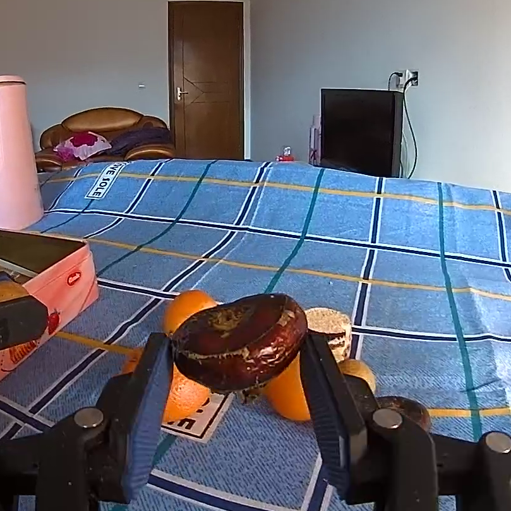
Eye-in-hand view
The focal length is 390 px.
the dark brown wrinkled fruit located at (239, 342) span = 4 cm
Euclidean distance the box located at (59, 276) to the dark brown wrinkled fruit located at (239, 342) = 20 cm
